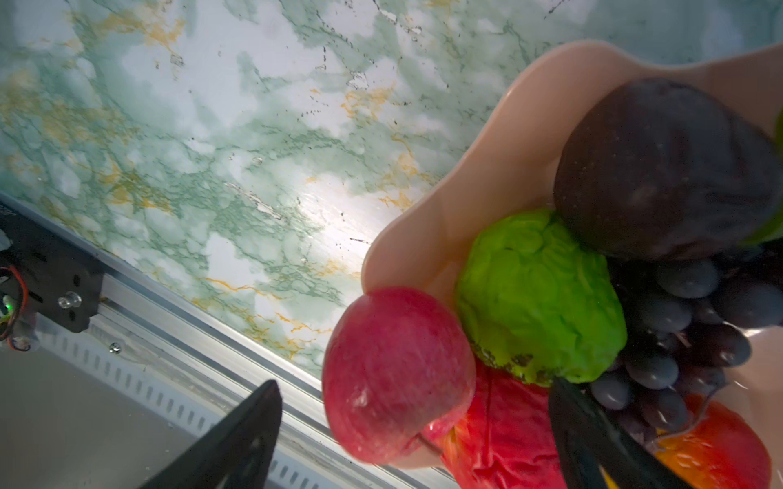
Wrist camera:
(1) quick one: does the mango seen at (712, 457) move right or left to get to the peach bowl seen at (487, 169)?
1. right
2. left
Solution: 2
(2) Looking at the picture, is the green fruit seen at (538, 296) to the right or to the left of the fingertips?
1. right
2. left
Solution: 1
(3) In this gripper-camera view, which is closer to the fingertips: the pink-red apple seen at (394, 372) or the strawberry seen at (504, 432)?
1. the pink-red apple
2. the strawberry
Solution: 1
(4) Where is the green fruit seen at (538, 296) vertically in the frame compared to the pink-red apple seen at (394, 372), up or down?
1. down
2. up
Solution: 2
